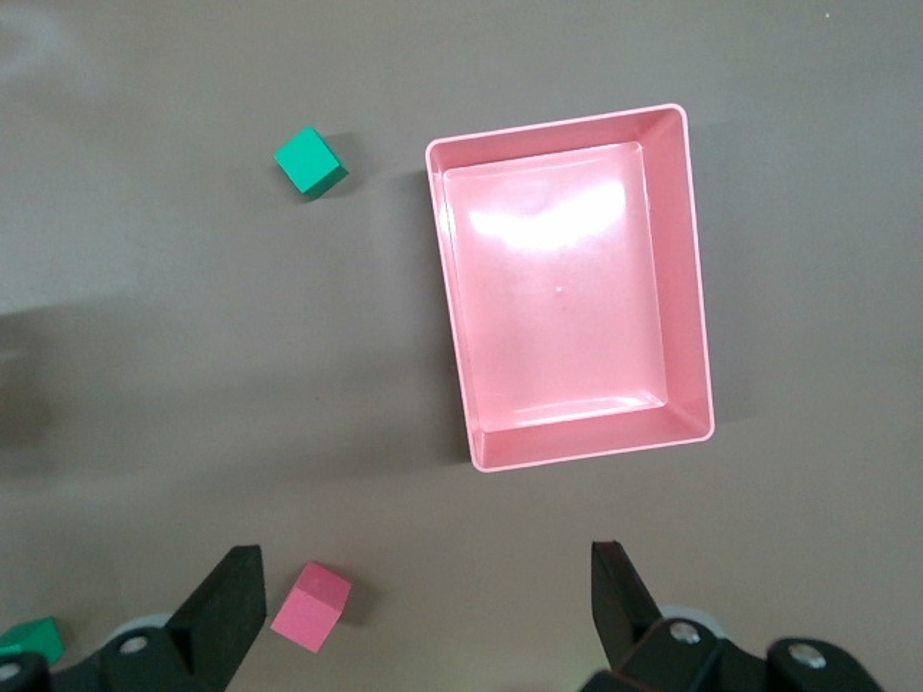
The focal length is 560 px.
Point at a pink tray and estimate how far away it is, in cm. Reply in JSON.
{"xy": [568, 244], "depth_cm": 61.7}
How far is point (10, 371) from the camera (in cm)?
64.4
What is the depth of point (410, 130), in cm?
60.2
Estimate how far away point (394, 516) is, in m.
0.668
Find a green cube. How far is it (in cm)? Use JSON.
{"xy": [306, 159], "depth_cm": 55.6}
